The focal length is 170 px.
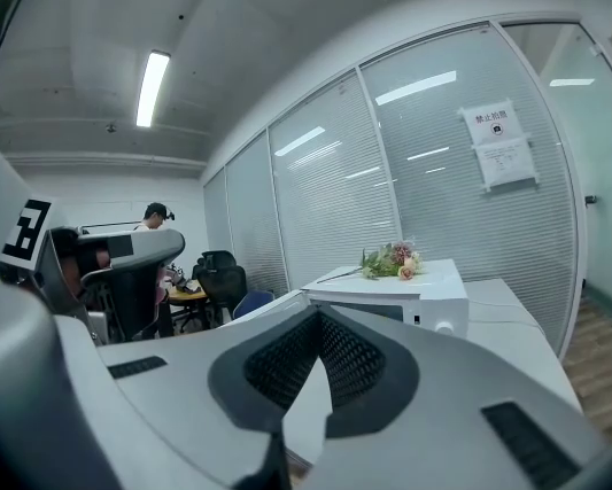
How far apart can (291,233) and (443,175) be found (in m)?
1.42

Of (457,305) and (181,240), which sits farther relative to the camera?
(457,305)

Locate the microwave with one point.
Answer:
(408, 292)

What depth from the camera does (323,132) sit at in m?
1.33

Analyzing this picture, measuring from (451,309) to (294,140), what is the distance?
1793 mm

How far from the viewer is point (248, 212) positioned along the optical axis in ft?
7.46

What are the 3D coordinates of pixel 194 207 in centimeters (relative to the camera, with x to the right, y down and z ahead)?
(-248.3, -78.7, 346.3)

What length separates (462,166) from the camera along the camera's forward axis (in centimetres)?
74.4

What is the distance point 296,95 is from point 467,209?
187.5 cm

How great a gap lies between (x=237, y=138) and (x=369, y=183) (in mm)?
2257

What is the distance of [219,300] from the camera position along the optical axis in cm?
163.0

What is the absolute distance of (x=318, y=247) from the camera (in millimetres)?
1573

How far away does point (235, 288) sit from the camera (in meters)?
1.57

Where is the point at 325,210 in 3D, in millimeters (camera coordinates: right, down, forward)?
(167, -296, 1460)

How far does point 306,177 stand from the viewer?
1.54 m

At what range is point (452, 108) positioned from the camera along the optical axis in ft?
2.19

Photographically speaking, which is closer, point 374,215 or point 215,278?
point 374,215

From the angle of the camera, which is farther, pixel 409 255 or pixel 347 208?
pixel 347 208
